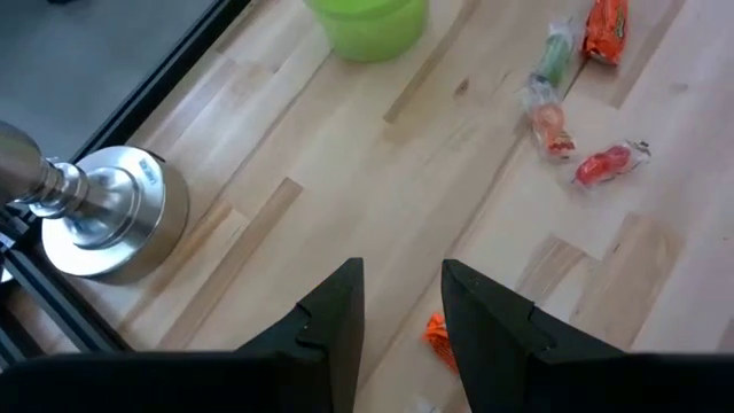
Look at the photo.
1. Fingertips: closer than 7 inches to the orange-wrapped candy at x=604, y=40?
Nope.
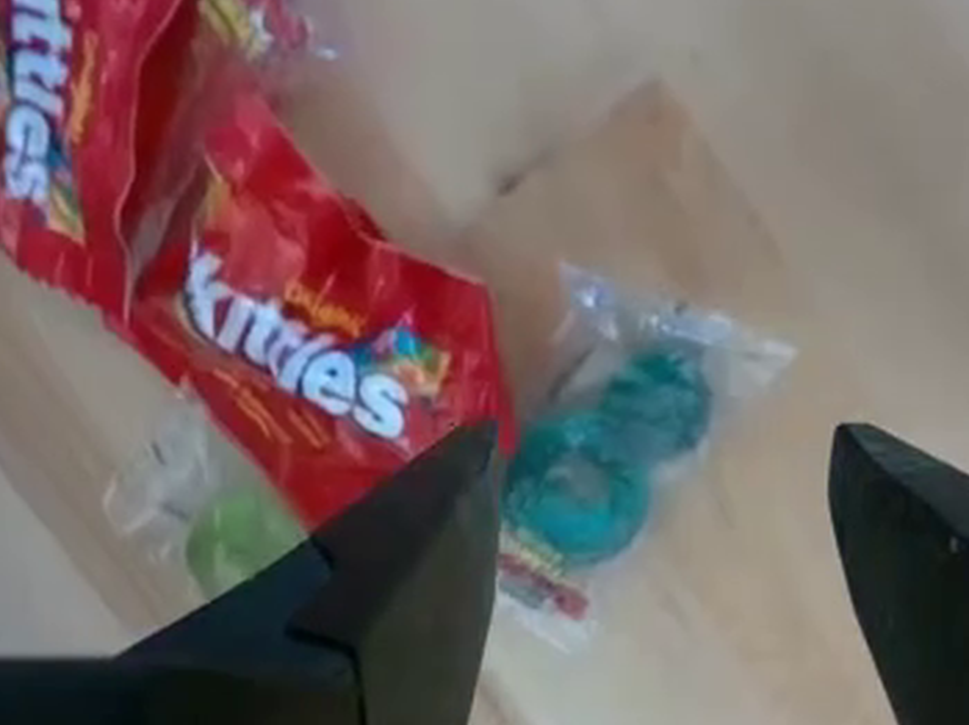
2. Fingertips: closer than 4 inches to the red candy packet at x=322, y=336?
Yep.
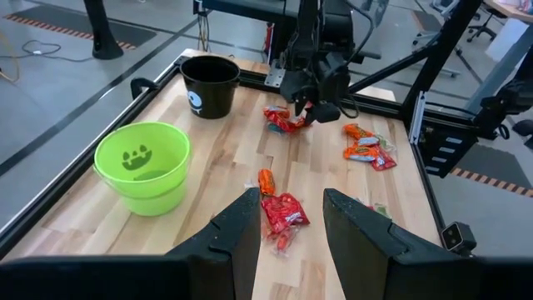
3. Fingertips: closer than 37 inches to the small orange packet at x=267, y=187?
Yep.
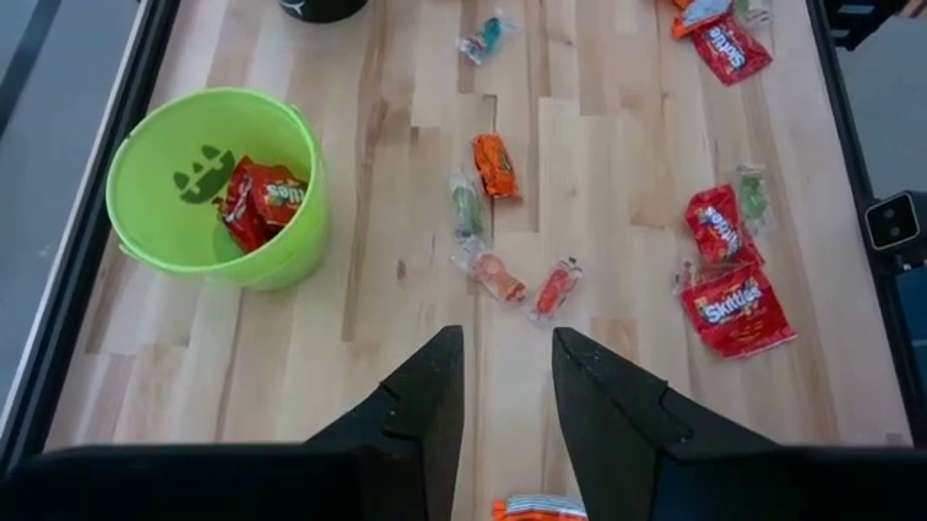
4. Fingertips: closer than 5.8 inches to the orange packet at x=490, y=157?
Nope.
